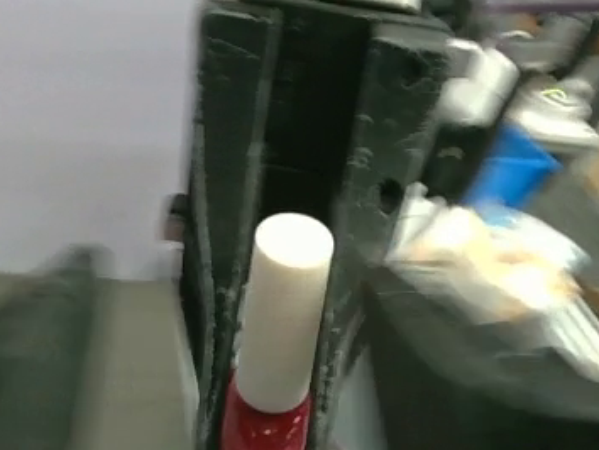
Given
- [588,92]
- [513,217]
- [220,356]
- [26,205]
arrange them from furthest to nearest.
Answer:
[588,92] > [513,217] > [26,205] > [220,356]

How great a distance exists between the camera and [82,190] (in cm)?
74.0

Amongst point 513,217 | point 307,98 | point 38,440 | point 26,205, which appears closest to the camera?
point 38,440

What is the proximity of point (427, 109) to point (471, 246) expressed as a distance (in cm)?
82.5

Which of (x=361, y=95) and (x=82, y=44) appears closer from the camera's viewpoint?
(x=361, y=95)

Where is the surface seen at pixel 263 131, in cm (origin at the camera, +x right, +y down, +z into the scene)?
(-1.0, -2.5, 17.7)

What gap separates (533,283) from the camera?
924 millimetres

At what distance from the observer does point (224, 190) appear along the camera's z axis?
174 millimetres

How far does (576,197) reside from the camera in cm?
306.6

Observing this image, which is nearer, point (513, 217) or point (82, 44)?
point (82, 44)

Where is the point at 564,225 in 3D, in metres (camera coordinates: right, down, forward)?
(1.058, -0.004, 2.811)

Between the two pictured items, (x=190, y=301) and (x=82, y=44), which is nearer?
(x=190, y=301)

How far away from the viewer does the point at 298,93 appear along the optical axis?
7.29 inches

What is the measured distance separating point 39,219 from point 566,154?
1073mm

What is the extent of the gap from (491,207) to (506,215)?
2.7 cm

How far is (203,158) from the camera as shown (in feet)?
0.572

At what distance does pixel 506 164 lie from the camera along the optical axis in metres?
1.091

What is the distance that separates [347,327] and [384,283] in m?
0.058

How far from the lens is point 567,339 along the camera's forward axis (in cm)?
94.3

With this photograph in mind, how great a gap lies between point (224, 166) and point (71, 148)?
58.4cm

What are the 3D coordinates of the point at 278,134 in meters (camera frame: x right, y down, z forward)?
(-0.006, -0.027, 0.192)

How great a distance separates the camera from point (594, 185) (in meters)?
3.170

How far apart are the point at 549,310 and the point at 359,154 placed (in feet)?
2.699
